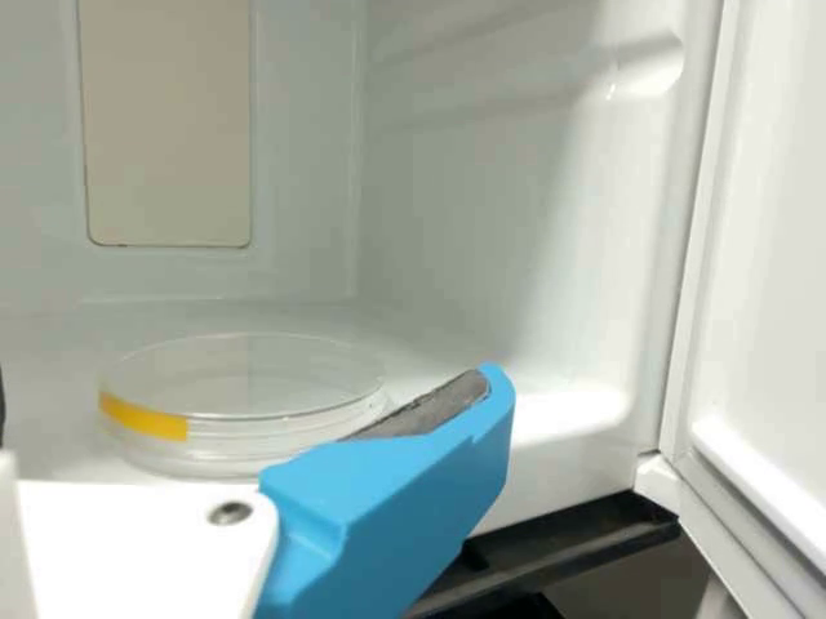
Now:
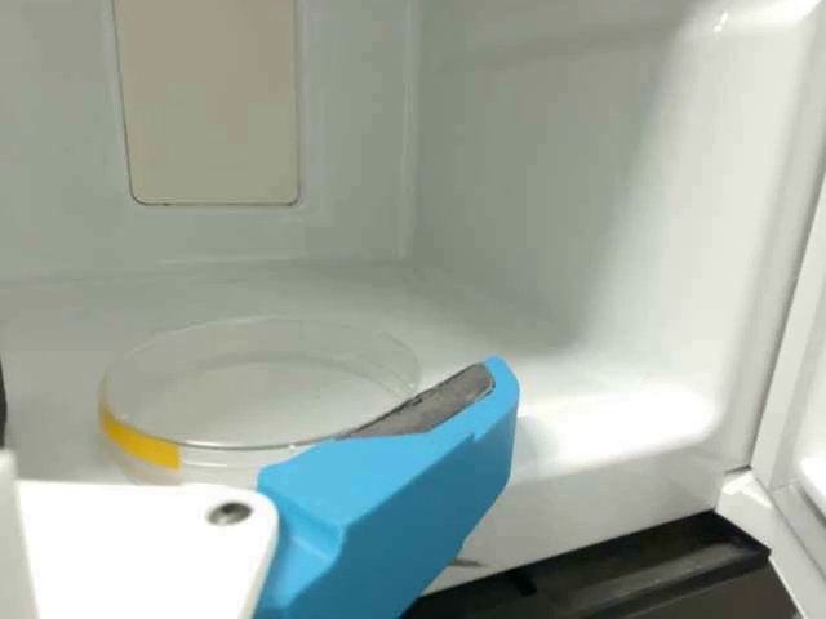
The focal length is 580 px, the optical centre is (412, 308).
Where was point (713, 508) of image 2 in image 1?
[630, 488]
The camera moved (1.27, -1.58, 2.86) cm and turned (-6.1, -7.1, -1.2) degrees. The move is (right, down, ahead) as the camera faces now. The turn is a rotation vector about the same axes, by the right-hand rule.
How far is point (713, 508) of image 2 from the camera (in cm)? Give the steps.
Match in image 1: (630, 488)
Lens distortion: small
Corrected for the turn = (630, 488) rotated by (6.1, 7.1, 1.2) degrees = (706, 436)
Parallax in y = 436 - 508 = -72 px
Pixels from centre = 436 - 308 = 128 px
Depth = (focal length * move down - pixels from centre * move ahead) / parallax = (580 * (-1.58) - 128 * 2.86) / (-72) = (-916.4 - 366.08) / (-72) = -1282.48 / (-72) = 17.8 cm
